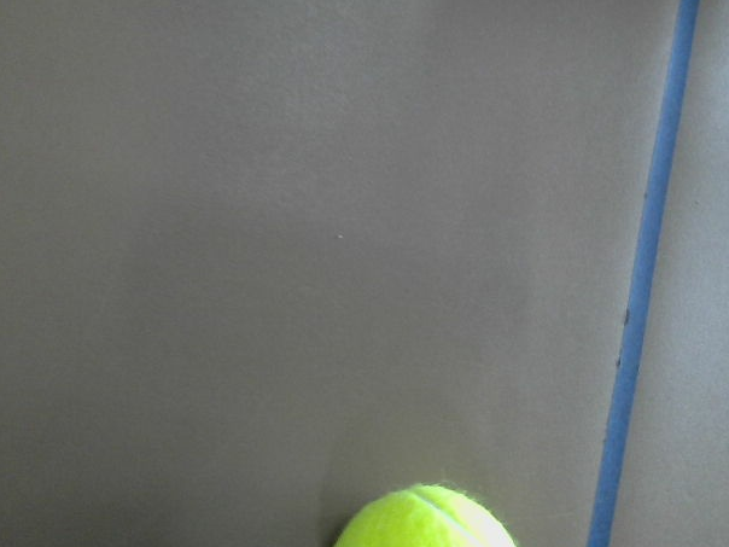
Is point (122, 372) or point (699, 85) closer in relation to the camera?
point (122, 372)

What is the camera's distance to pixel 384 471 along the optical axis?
0.225 m

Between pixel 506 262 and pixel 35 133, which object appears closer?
pixel 35 133

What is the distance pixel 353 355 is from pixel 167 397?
0.238 feet

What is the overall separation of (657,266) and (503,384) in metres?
0.092

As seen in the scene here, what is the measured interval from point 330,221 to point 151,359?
8.7 cm

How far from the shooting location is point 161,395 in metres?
0.211

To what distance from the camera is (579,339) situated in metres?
0.245

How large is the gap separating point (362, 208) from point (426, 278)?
40 millimetres

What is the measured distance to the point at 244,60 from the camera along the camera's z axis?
22.4 centimetres

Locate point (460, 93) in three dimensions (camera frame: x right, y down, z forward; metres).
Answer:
(0.042, -0.078, 0.241)

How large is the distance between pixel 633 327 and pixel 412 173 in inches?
4.77

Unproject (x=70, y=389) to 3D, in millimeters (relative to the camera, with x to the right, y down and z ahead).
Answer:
(-108, 42, 205)

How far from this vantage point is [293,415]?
0.220m

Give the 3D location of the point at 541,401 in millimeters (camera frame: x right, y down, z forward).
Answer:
(76, 55, 239)

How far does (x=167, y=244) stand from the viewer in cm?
21.4

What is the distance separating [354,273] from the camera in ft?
0.746

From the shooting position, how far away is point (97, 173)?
21.1 cm

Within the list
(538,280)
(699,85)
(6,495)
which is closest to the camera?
(6,495)

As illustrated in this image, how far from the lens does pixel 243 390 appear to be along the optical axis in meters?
0.217

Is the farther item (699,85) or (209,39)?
(699,85)

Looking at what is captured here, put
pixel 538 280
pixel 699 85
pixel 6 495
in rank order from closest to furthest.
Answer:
1. pixel 6 495
2. pixel 538 280
3. pixel 699 85

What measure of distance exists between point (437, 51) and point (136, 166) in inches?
5.25
